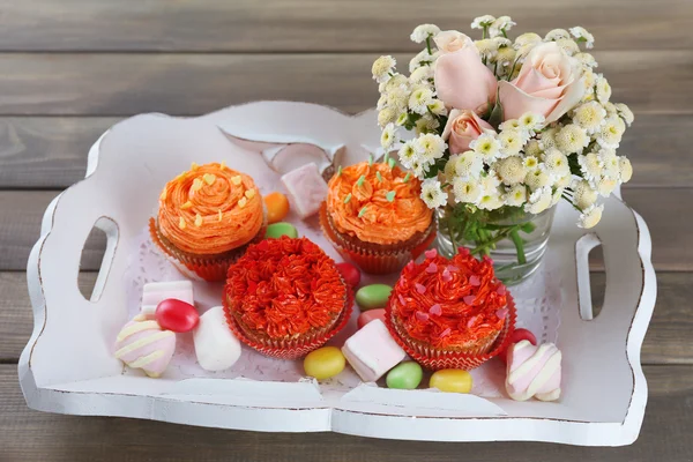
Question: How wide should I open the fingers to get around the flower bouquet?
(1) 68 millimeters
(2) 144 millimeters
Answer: 2

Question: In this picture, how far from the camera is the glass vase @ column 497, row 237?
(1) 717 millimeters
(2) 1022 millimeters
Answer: 1

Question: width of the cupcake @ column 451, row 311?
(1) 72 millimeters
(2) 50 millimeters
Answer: 1

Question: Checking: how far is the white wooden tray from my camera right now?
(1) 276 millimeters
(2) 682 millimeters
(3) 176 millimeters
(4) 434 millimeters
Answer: 2

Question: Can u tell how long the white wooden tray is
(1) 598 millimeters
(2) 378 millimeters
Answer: 2

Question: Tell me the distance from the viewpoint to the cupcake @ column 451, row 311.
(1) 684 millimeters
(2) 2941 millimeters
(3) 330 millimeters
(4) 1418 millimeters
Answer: 1

